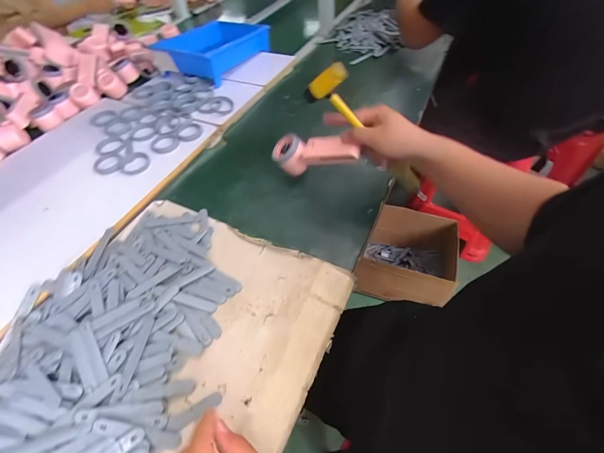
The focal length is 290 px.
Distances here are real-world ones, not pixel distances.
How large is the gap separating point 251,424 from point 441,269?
1.010 m

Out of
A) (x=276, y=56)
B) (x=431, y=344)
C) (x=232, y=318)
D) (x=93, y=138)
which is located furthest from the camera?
(x=276, y=56)

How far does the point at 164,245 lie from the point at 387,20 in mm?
1017

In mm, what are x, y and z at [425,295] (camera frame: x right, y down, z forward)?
(441, 248, 1027)

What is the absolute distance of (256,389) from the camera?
13.91 inches

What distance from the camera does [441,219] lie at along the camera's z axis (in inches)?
42.65

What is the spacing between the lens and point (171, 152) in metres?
0.632

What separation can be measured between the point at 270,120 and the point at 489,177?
49.6cm

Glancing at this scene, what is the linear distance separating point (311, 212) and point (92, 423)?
0.414 metres

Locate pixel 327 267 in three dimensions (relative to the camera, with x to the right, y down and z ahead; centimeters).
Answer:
(3.9, 6.4, 44.5)

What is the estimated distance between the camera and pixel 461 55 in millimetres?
759

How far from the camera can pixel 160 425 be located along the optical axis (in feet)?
1.077

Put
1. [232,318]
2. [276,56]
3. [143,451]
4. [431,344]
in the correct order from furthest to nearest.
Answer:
[276,56] > [431,344] > [232,318] > [143,451]

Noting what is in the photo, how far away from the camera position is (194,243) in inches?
18.86

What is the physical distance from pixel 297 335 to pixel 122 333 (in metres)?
0.232

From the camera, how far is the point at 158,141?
25.06 inches

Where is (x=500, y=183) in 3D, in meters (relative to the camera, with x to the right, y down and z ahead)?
(0.306, -0.067, 0.443)

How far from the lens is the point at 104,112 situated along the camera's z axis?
0.740 metres

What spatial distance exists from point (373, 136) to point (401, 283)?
28.58 inches

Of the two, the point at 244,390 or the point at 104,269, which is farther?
the point at 104,269

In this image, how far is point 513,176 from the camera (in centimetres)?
43.6

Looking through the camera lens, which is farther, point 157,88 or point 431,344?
point 157,88

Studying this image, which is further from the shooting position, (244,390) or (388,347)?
(388,347)
